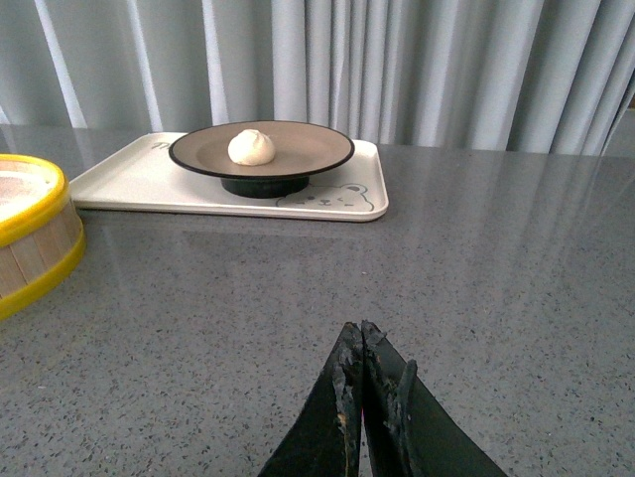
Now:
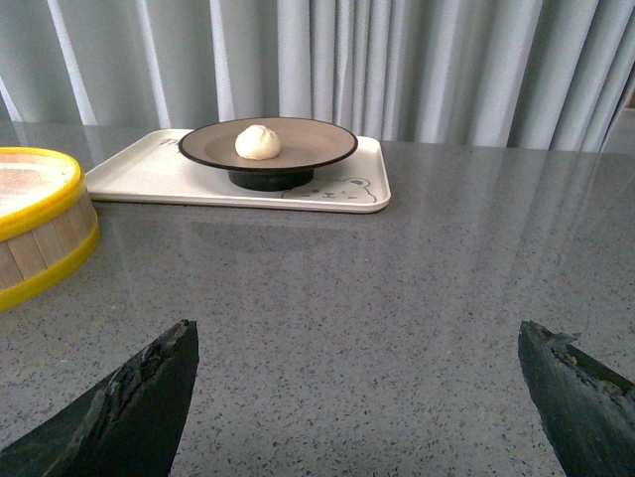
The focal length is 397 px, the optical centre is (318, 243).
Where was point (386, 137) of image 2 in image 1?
[383, 140]
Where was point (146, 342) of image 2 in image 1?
[130, 365]
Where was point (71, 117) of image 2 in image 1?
[61, 120]
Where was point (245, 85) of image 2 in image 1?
[239, 88]
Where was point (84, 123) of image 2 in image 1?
[74, 126]
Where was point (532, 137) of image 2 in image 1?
[532, 140]
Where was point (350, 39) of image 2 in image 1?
[346, 40]
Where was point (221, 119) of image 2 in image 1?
[214, 122]
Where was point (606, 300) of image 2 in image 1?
[614, 316]
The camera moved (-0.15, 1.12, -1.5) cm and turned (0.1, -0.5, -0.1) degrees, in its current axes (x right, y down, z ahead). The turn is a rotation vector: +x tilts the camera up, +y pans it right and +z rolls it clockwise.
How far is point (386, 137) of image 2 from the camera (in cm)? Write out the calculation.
Same point in image 1: (383, 140)
Lens distortion: small
With the camera's turn undone = (383, 140) rotated by (-0.1, 0.5, 0.1) degrees = (387, 141)
Shift in y = 141 - 137 = 4 px, too small to triangulate
Depth by eye: about 71.0 cm
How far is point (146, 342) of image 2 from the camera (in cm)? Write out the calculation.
Same point in image 1: (130, 365)
Lens distortion: small
With the camera's turn undone = (130, 365) rotated by (-0.1, 0.5, 0.1) degrees = (134, 365)
Shift in y = 365 - 342 = 23 px
Pixels from centre = 365 - 243 = 122 px
Depth = (focal length * move down - pixels from centre * move ahead) / shift = (397 * 1.12 - 122 * (-1.5)) / 23 = (444.64 - (-183)) / 23 = 627.64 / 23 = 27.3 cm
